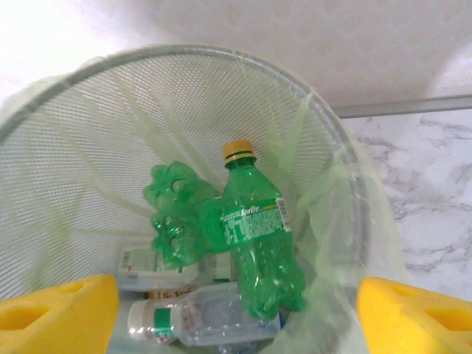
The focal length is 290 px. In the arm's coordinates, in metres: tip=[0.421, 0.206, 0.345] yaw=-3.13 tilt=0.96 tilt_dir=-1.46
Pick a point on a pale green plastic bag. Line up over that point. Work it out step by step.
Pale green plastic bag: at (81, 147)
Spot straight below the gripper: (265, 324)
Offset right in the image ≈ -0.155 m
Offset up in the image ≈ 0.137 m
Image right, in the arm's axes = (cos(yaw), sin(yaw)) = (cos(-3.13), sin(-3.13)) = (-1.000, -0.012)
Image up, in the arm's axes = (-sin(yaw), cos(yaw)) = (0.012, -1.000)
Move = offset right * image right + offset up * image up = -0.155 * (-1.000, -0.012) + 0.137 * (0.012, -1.000) = (0.157, -0.135) m
Goal = tip + move = (0.421, 0.206) + (0.157, -0.135) = (0.578, 0.071) m
Length of the move = sqrt(0.157^2 + (-0.135)^2) = 0.207 m
Lined up to begin with (within 0.02 m)? 0.207 >= 0.02, so no
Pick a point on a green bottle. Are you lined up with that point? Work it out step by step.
Green bottle: at (254, 224)
Spot straight below the gripper: (265, 324)
Offset right in the image ≈ -0.004 m
Offset up in the image ≈ 0.074 m
Image right, in the arm's axes = (cos(yaw), sin(yaw)) = (cos(-3.13), sin(-3.13)) = (-1.000, -0.012)
Image up, in the arm's axes = (-sin(yaw), cos(yaw)) = (0.012, -1.000)
Move = offset right * image right + offset up * image up = -0.004 * (-1.000, -0.012) + 0.074 * (0.012, -1.000) = (0.005, -0.074) m
Goal = tip + move = (0.421, 0.206) + (0.005, -0.074) = (0.426, 0.132) m
Length of the move = sqrt(0.005^2 + (-0.074)^2) = 0.074 m
Lined up (within 0.02 m)? 0.074 >= 0.02, so no
